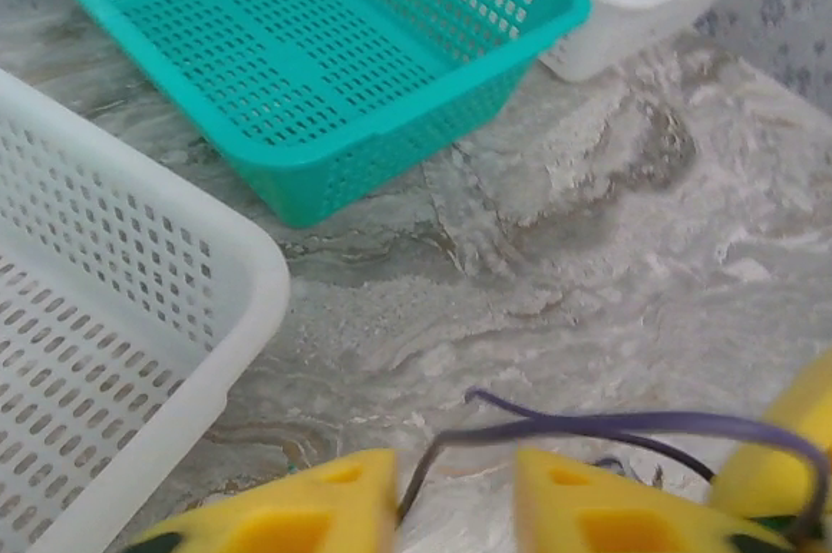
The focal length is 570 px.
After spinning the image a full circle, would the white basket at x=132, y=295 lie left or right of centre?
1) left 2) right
1)
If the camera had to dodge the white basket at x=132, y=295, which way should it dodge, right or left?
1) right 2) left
1)
